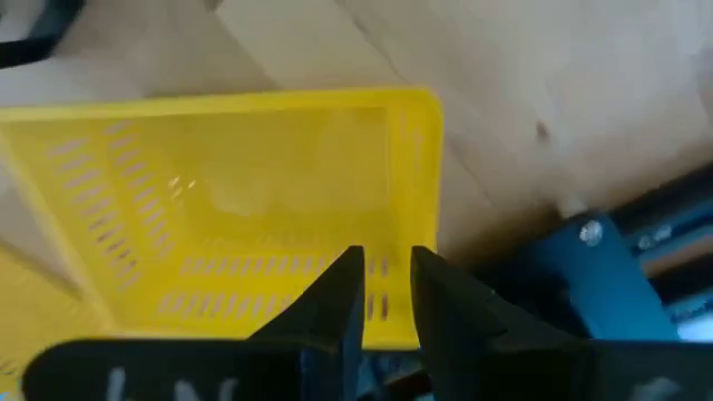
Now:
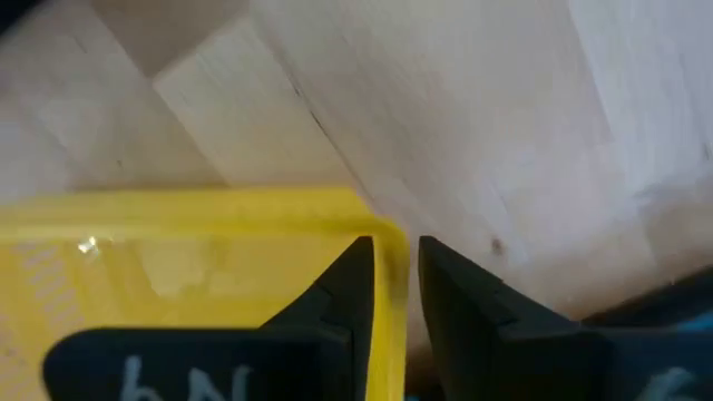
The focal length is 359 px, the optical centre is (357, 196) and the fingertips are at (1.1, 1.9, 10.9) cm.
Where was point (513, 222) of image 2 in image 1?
[557, 106]
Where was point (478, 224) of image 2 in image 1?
[524, 111]
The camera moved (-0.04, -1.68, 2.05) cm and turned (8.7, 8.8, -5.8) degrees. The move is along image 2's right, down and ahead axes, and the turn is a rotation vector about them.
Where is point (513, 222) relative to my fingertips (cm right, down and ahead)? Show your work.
Same point in image 1: (557, 106)
Lens distortion: small
Without the rotation = (557, 106) rotated by (-8.7, -8.8, 5.8) degrees = (491, 182)
Shift in y = 182 - 222 = -40 px
Pixels from centre = 182 - 196 = -14 px
Depth = (focal length · move down - pixels from centre · move ahead) / shift = (359 · (-1.68) - (-14) · 2.05) / (-40) = (-603.12 - (-28.7)) / (-40) = -574.42 / (-40) = 14.4 cm
Right of the camera = (x - centre x) · depth / focal length = (513 - 357) · 14.4 / 359 = 6.3 cm
Down from the camera = (y - centre y) · depth / focal length = (222 - 196) · 14.4 / 359 = 1.0 cm
From the fingertips = (right, down, depth) - fingertips = (6.3, 1.0, 14.4) - (1.1, 1.9, 10.9) = (5.2, -0.9, 3.5) cm
Would the fingertips close on that exact spot? no
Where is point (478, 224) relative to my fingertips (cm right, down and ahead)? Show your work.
Same point in image 1: (524, 111)
Lens distortion: small
Without the rotation = (524, 111) rotated by (-8.7, -8.8, 5.8) degrees = (463, 183)
Shift in y = 183 - 224 = -41 px
Pixels from centre = 183 - 196 = -13 px
Depth = (focal length · move down - pixels from centre · move ahead) / shift = (359 · (-1.68) - (-13) · 2.05) / (-41) = (-603.12 - (-26.65)) / (-41) = -576.47 / (-41) = 14.1 cm
Right of the camera = (x - centre x) · depth / focal length = (478 - 357) · 14.1 / 359 = 4.8 cm
Down from the camera = (y - centre y) · depth / focal length = (224 - 196) · 14.1 / 359 = 1.1 cm
From the fingertips = (right, down, depth) - fingertips = (4.8, 1.1, 14.1) - (1.1, 1.9, 10.9) = (3.7, -0.8, 3.2) cm
Would the fingertips close on that exact spot? no
